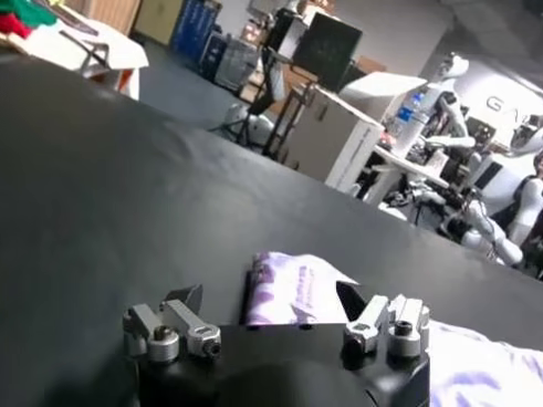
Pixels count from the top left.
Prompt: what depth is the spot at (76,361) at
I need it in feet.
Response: 0.5

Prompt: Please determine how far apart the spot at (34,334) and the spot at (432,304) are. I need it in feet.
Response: 1.3

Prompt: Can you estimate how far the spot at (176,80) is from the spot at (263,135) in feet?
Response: 5.9

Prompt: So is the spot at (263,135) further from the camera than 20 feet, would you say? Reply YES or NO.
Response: NO

